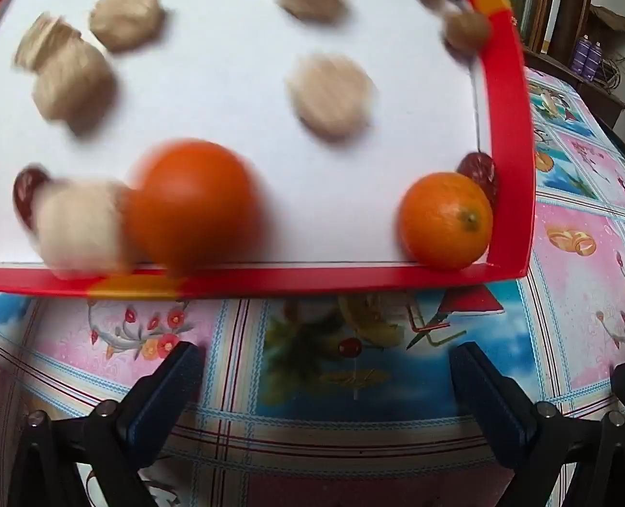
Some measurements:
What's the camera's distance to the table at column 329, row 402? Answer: 0.100 meters
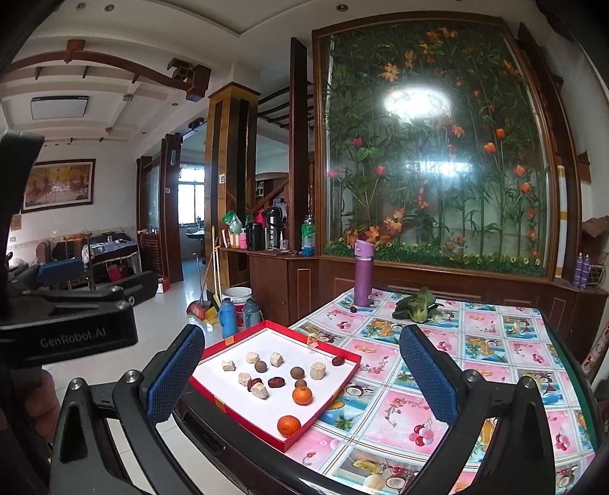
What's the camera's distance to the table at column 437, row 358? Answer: 0.079 meters
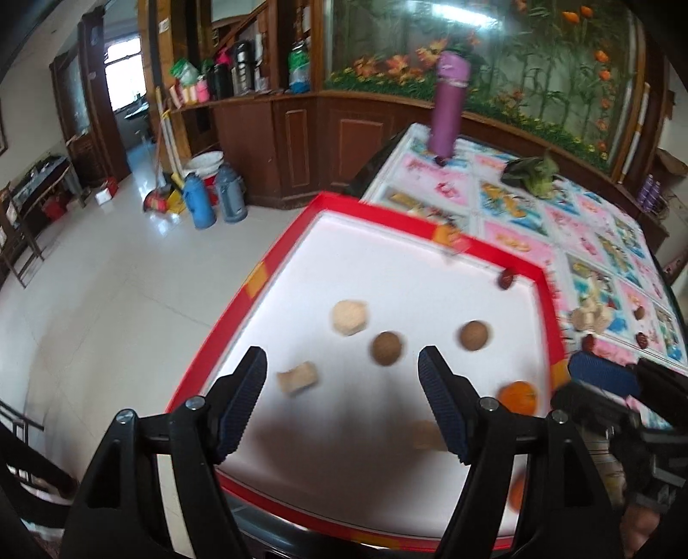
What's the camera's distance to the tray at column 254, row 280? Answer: 0.188 meters
